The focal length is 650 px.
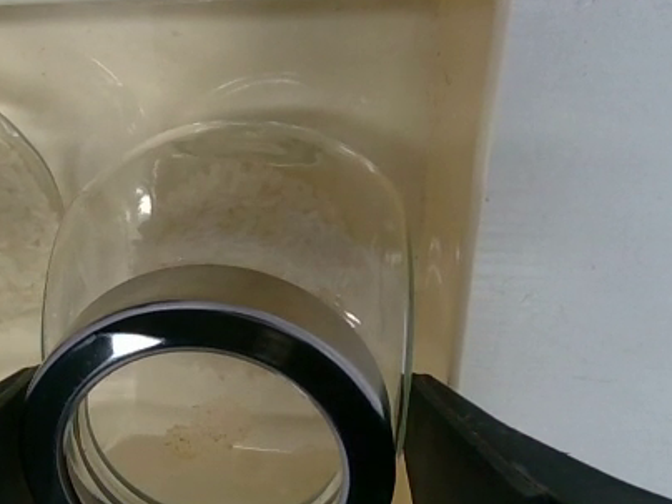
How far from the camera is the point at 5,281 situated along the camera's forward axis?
0.217 m

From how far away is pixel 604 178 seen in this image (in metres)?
0.203

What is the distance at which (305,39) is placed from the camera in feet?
0.617

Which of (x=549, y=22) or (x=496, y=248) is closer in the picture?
(x=549, y=22)

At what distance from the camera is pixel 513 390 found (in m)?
0.228

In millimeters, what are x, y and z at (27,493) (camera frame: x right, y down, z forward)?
(-62, 49, 121)

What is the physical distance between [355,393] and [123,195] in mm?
119

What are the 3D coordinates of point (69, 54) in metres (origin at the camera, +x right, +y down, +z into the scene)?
(-0.079, -0.059, 0.190)

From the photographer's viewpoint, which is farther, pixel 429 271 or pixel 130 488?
pixel 429 271

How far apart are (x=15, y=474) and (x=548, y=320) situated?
0.167 metres

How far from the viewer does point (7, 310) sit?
221 millimetres

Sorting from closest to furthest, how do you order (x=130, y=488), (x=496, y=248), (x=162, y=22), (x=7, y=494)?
(x=7, y=494)
(x=130, y=488)
(x=162, y=22)
(x=496, y=248)

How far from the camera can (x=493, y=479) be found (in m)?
0.090

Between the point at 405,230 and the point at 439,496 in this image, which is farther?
the point at 405,230

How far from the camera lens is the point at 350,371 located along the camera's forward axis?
0.112 m

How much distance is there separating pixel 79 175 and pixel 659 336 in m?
0.193

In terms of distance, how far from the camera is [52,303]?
21.4 cm

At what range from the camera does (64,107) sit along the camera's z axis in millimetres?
196

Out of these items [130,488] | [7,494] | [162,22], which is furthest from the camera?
[162,22]

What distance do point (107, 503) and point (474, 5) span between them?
0.155 m

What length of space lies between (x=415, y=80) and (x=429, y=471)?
0.371ft

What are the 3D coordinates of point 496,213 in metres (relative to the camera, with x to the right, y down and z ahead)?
(0.048, -0.011, 0.207)

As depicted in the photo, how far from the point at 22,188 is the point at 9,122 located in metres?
0.022
